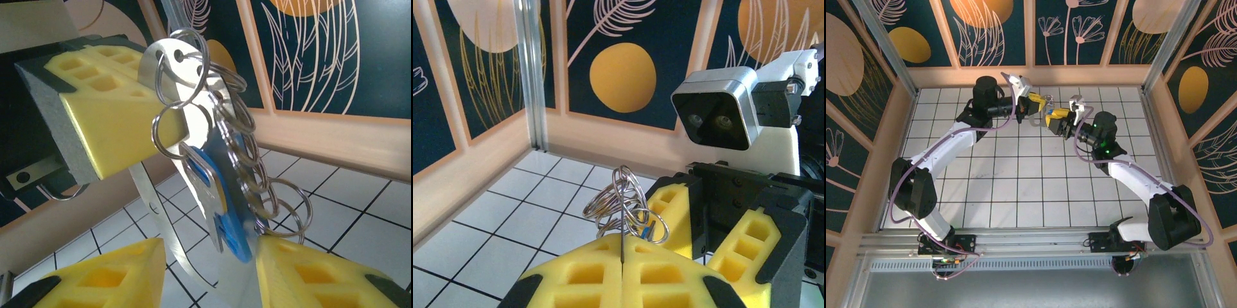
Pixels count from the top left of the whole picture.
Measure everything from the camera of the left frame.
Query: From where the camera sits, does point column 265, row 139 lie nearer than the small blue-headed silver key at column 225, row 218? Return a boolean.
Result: False
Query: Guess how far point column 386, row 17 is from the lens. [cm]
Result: Around 37 cm
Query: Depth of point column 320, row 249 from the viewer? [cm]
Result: Around 40 cm
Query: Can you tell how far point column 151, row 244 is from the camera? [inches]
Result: Around 3 in
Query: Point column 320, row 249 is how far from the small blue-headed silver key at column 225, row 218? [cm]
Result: Around 38 cm
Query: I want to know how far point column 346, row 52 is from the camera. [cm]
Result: Around 44 cm
